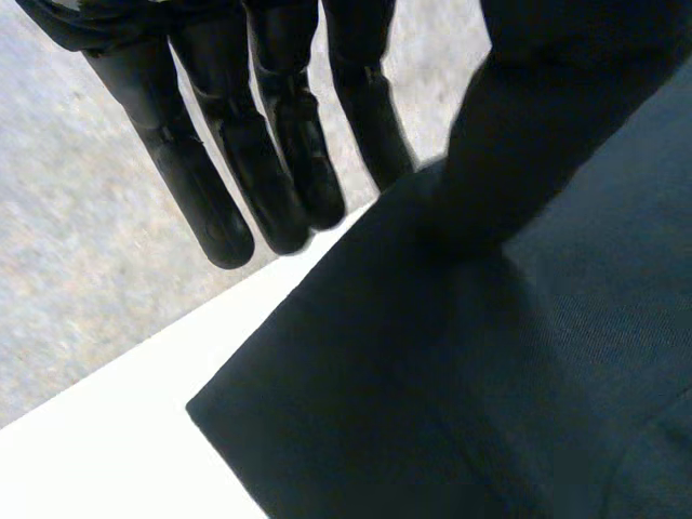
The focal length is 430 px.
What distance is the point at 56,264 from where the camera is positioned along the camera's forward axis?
0.538 metres

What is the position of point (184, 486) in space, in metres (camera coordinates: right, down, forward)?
(-0.113, 0.155, 0.293)

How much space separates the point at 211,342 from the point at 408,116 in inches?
20.53

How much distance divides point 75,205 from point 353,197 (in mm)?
410

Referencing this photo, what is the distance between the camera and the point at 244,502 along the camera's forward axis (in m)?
0.259

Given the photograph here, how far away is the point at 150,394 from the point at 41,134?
0.344 meters

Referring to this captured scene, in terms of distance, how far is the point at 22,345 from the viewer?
534 millimetres

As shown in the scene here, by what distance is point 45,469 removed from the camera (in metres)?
0.393

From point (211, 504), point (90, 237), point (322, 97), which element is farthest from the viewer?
point (322, 97)

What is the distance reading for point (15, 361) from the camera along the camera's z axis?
0.533 meters

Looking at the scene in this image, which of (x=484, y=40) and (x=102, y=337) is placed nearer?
(x=102, y=337)

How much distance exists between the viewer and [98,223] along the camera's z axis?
0.554 meters

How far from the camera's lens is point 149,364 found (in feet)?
1.695

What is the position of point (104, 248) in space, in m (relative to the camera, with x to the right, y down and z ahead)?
(-0.323, -0.020, 0.562)

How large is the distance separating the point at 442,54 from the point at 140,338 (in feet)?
2.319

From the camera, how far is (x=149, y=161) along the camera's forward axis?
1.881 ft

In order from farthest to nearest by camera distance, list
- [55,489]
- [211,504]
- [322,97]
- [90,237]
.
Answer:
[322,97]
[90,237]
[55,489]
[211,504]

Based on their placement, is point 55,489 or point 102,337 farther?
point 102,337

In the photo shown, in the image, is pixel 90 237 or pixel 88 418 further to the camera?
pixel 90 237

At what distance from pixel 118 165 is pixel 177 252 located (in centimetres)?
13.8

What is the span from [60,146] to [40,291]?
18.4cm

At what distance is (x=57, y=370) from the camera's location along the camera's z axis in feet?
1.826

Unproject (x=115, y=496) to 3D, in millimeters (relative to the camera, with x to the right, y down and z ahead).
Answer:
(-173, 174, 313)
